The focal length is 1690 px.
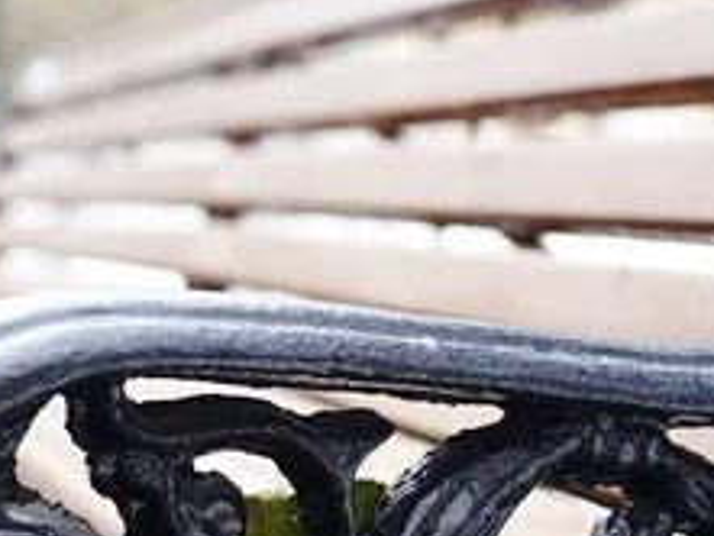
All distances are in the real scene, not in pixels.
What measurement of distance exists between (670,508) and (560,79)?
797 mm

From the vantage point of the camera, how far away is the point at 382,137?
2498 millimetres

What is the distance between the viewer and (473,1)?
2.10m

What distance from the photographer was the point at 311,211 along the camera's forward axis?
2.36 metres

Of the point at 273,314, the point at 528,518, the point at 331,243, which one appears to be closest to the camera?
the point at 273,314

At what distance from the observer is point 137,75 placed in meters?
3.46

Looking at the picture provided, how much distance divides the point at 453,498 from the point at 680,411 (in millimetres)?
148

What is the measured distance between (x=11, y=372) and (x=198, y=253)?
175cm

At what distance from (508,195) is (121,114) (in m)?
1.67

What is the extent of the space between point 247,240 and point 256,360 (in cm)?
156

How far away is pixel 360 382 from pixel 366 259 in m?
1.12

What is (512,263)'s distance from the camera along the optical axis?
69.9 inches

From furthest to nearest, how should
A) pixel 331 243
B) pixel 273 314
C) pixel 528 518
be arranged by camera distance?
1. pixel 331 243
2. pixel 528 518
3. pixel 273 314

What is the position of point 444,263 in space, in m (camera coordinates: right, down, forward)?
(0.10, 0.00, 1.91)

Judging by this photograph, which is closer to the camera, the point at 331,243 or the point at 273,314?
the point at 273,314

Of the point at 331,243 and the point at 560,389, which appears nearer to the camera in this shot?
the point at 560,389

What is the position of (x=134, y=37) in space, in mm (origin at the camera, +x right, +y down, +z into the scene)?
(-493, -510, 3729)

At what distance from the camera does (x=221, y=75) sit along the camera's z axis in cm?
305

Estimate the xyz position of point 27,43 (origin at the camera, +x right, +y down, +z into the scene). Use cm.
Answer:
(-677, -462, 3453)

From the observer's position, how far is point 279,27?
2780mm

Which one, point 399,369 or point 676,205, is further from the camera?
point 676,205

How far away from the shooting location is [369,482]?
1056 mm

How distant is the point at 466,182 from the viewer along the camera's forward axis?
1922 mm
